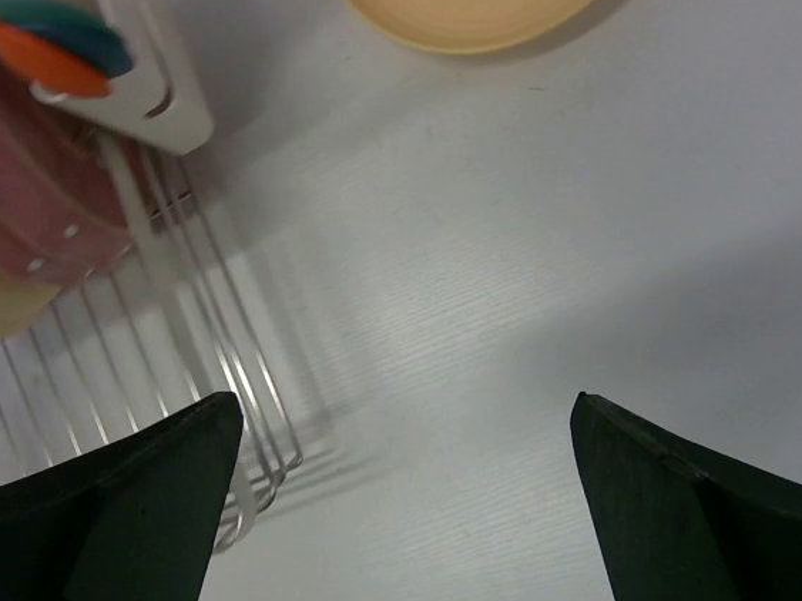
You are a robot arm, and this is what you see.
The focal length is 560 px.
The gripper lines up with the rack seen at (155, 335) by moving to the left.
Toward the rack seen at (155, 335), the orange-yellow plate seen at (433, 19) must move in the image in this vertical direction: down.
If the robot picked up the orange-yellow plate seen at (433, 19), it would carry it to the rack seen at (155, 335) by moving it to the left in the frame.
